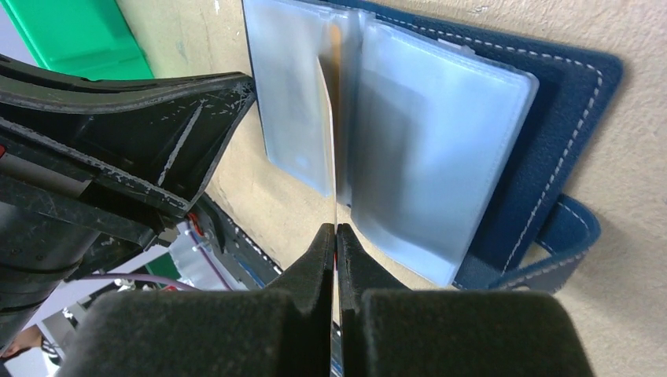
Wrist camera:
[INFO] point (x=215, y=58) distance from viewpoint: 0.231 m
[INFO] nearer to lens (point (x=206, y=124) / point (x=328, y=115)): Point (x=328, y=115)
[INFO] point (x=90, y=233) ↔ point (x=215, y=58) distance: 0.135 m
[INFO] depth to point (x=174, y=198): 0.177 m
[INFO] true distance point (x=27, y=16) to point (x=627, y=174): 0.416 m
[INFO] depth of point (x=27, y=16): 0.284 m
